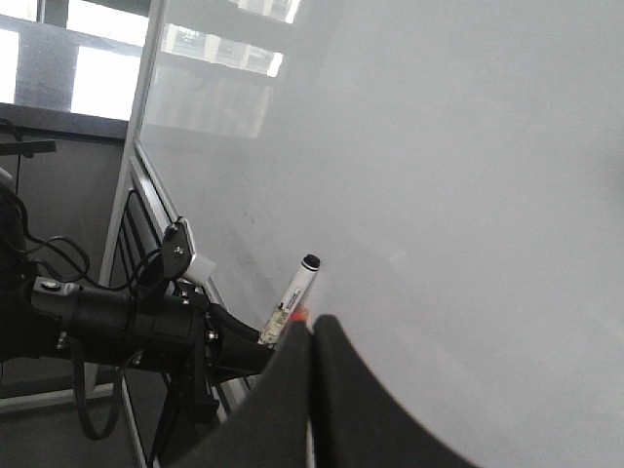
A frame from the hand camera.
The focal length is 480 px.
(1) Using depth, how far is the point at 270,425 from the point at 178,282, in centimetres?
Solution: 32.6 centimetres.
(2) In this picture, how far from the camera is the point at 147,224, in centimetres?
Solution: 87.6 centimetres.
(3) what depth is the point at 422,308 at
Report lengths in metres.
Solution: 0.317 metres.
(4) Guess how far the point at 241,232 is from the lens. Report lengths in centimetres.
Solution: 54.7 centimetres.
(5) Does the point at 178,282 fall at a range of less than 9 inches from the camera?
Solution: Nope.
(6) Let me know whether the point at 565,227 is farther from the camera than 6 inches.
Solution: Yep.
